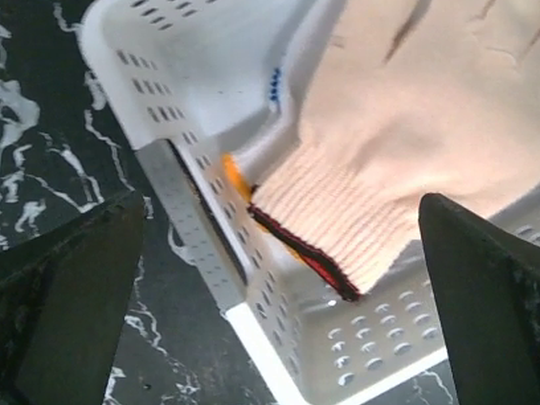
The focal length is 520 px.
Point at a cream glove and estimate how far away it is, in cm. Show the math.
Position in the image: (462, 106)
Opposite edges: (347, 0), (504, 206)
Size in pixels = √((504 - 347)² + (206 - 0)²) = 259 px
Real size ≈ 13.2 cm
Distance = focal length × real size / size in pixels = 520 × 13.2 / 259 = 26.5 cm
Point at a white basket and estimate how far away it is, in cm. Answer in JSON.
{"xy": [180, 44], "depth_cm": 30.1}
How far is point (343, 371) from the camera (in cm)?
24.8
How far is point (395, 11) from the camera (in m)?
0.271
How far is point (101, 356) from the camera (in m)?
0.113
